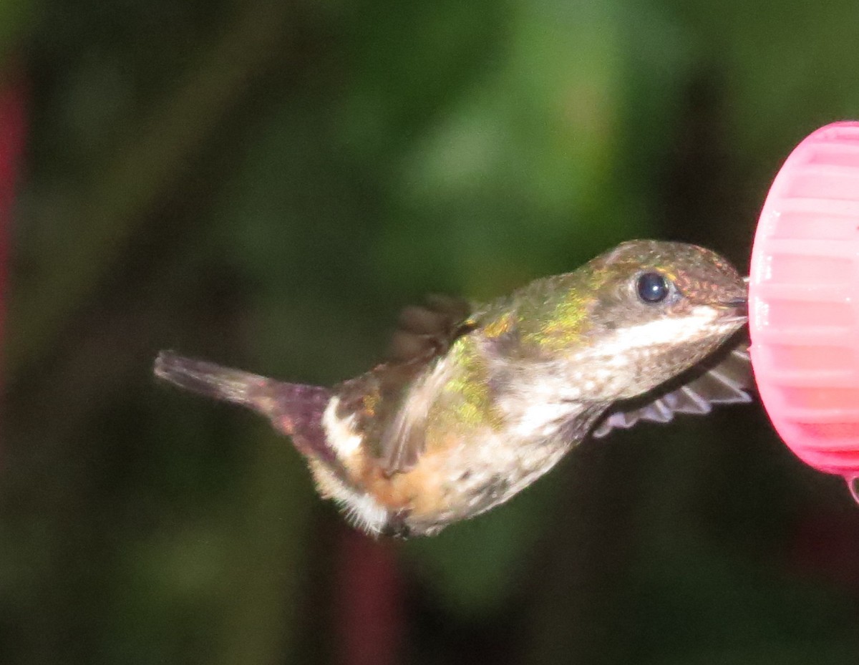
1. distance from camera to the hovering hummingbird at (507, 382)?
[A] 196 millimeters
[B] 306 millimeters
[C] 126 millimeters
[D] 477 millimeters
A
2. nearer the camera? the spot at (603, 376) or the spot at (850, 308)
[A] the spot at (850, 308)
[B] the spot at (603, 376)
A
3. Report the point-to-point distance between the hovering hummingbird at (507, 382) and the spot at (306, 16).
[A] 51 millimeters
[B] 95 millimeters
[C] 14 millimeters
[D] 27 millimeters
B
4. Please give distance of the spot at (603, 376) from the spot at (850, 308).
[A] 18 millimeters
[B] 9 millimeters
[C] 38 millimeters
C
